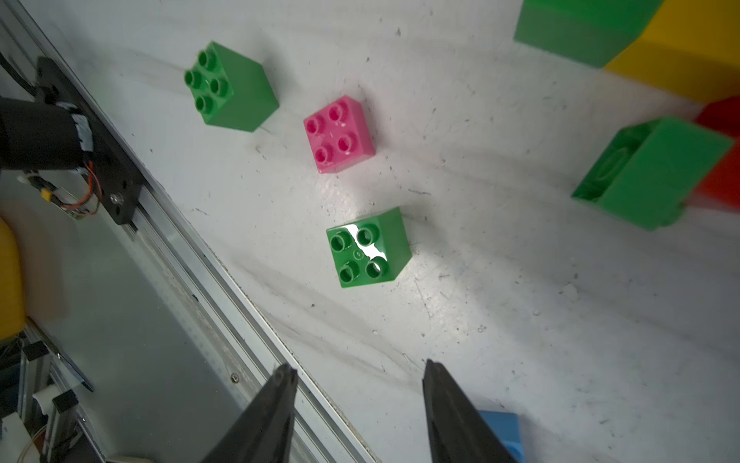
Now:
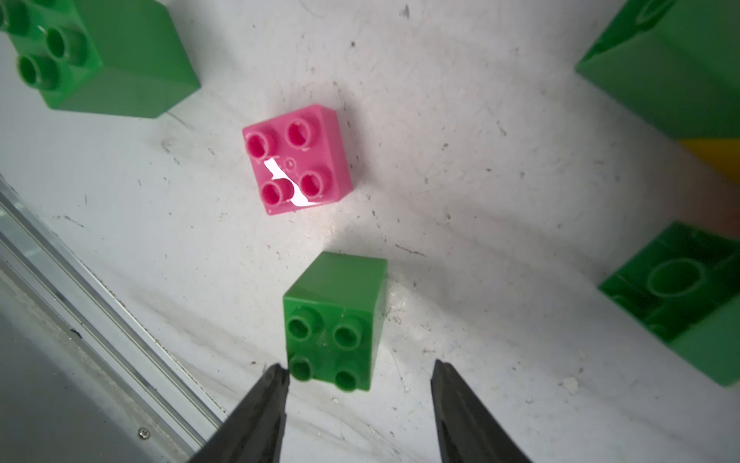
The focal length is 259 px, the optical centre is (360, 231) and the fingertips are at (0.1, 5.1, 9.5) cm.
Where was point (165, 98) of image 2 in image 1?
[260, 117]
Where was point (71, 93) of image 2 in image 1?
[217, 114]
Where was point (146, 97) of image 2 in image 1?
[250, 116]
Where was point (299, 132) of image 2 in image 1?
[335, 112]
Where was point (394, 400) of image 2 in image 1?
[422, 326]
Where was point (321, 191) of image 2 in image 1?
[350, 147]
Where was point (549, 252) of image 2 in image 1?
[524, 174]
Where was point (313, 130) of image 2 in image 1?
[343, 109]
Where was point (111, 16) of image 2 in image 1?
[237, 71]
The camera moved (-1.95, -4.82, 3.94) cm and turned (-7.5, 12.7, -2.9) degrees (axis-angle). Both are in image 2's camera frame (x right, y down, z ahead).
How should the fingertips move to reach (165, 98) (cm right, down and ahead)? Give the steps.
In image 1: (260, 117)
Lens distortion: small
Corrected for the turn = (260, 117) rotated by (7.5, -12.7, 2.9) degrees = (183, 48)
Parallax in y = 48 - 98 = -50 px
Pixels from centre = 48 - 231 = -183 px
Depth = (focal length * move down - pixels from centre * move ahead) / parallax = (259 * (-4.82) - (-183) * 3.94) / (-50) = (-1248.38 - (-721.02)) / (-50) = -527.36 / (-50) = 10.5 cm
Right of the camera ~ -7.9 cm
Down from the camera ~ -5.1 cm
From the fingertips = (right, down, depth) - fingertips = (-7.9, -5.1, 10.5) - (0.1, 5.1, 9.5) = (-8.0, -10.2, 1.0) cm
Between the fingers? no
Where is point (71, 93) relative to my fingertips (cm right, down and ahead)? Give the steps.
In image 1: (217, 114)
Lens distortion: small, but non-square pixels can throw off triangulation
Estimated depth ~ 8.5 cm
Right of the camera ~ -9.5 cm
Down from the camera ~ -4.2 cm
From the fingertips = (right, down, depth) - fingertips = (-9.5, -4.2, 8.5) - (0.1, 5.1, 9.5) = (-9.6, -9.3, -1.0) cm
Between the fingers? no
